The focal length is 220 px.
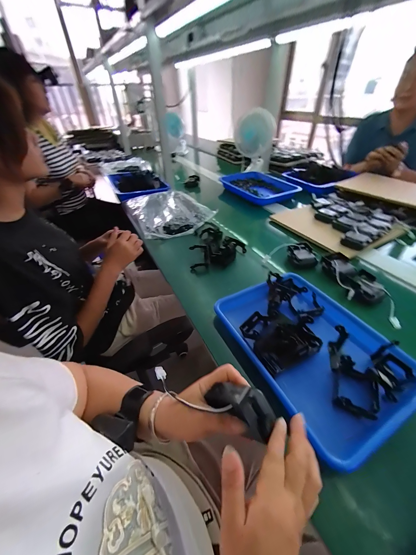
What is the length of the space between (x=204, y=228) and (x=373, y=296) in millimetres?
541

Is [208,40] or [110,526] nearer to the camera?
[110,526]

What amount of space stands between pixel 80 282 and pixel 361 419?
735mm

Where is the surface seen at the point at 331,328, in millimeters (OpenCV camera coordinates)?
(283, 117, 496)

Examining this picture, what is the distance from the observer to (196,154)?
6.680ft

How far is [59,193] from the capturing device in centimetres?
133.5

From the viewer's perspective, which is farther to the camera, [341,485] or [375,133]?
[375,133]

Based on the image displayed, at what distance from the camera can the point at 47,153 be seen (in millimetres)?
1337

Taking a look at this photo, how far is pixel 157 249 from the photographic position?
69.5 cm

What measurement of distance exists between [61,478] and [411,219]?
1.187 m

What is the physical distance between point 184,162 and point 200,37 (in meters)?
0.891

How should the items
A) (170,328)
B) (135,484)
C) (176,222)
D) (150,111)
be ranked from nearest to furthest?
(135,484) → (170,328) → (176,222) → (150,111)

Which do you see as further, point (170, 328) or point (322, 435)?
point (170, 328)

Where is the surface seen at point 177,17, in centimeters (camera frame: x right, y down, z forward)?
(-9.4, -81.2, 67.7)

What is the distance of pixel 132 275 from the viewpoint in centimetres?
95.3

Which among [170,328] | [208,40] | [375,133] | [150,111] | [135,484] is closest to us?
[135,484]

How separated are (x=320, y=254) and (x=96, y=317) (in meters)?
0.684

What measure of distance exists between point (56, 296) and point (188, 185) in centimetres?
95.1

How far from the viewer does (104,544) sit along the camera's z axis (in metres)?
0.184

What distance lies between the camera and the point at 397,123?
1.153 metres

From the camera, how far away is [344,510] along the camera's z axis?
277 millimetres

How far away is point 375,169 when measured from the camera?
1131mm

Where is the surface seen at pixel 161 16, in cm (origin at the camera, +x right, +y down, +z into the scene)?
(-14.3, -79.8, 66.0)
